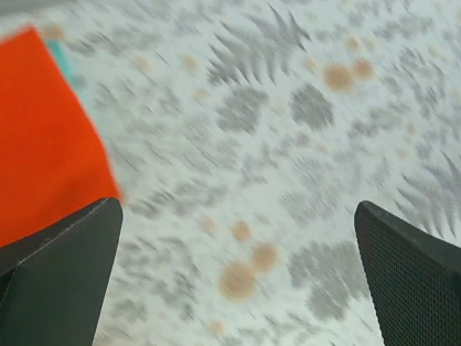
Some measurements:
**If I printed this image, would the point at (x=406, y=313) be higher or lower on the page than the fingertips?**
Lower

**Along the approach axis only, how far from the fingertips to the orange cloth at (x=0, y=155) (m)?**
0.175m

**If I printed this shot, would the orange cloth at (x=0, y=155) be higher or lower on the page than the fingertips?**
Higher

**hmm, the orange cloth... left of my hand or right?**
Left

